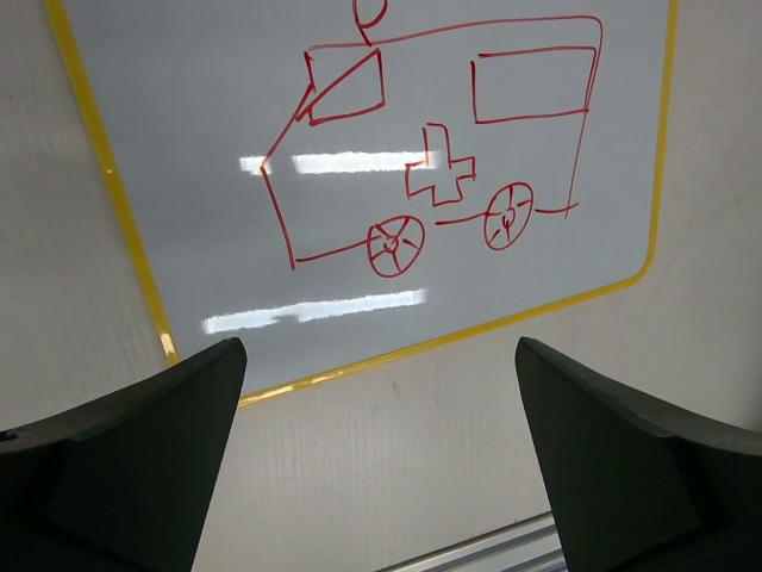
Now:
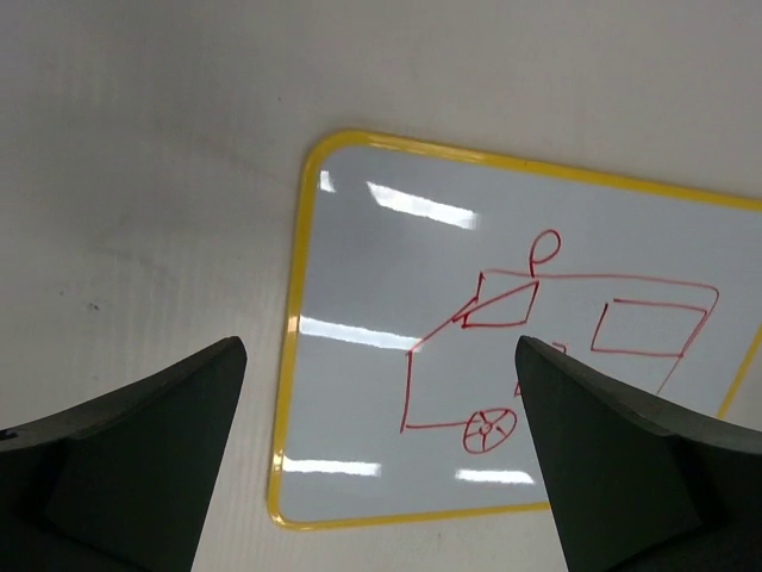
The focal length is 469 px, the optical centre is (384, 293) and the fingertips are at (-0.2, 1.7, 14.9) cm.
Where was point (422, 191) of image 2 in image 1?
out of view
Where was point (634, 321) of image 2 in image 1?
[513, 77]
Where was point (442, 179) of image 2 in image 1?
out of view
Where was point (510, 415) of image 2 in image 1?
[414, 222]
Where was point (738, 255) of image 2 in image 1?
out of view
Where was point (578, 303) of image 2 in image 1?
[436, 67]
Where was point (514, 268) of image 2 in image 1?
[343, 39]
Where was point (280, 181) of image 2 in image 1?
out of view
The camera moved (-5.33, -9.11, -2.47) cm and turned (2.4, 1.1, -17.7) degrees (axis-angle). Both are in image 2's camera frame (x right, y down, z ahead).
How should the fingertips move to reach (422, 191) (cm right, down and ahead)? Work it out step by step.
Match in image 1: out of view, so can't triangulate
Depth by eye ≈ 20.6 cm
Right of the camera = (x − centre x) × depth ÷ focal length = (422 − 384) × 20.6 ÷ 469 = 1.7 cm
Down from the camera = (y − centre y) × depth ÷ focal length = (191 − 293) × 20.6 ÷ 469 = -4.5 cm
From the fingertips = (right, down, depth) − fingertips = (1.7, -4.5, 20.6) − (-0.2, 1.7, 14.9) = (1.9, -6.2, 5.7) cm
Between the fingers? no
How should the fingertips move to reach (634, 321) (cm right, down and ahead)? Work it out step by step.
Match in image 1: (513, 77)
Lens distortion: small
Corrected for the turn = (513, 77) rotated by (-2.4, -1.1, 17.7) degrees = (557, 148)
Parallax in y = 148 − 321 = -173 px
Pixels from centre = 148 − 293 = -145 px
Depth = (focal length × move down − pixels from centre × move ahead) ÷ parallax = (469 × (-9.11) − (-145) × (-2.47)) ÷ (-173) = (-4272.59 − 358.15) ÷ (-173) = -4630.74 ÷ (-173) = 26.8 cm
Right of the camera = (x − centre x) × depth ÷ focal length = (634 − 384) × 26.8 ÷ 469 = 14.3 cm
Down from the camera = (y − centre y) × depth ÷ focal length = (321 − 293) × 26.8 ÷ 469 = 1.6 cm
From the fingertips = (right, down, depth) − fingertips = (14.3, 1.6, 26.8) − (-0.2, 1.7, 14.9) = (14.5, -0.1, 11.9) cm
Between the fingers? no
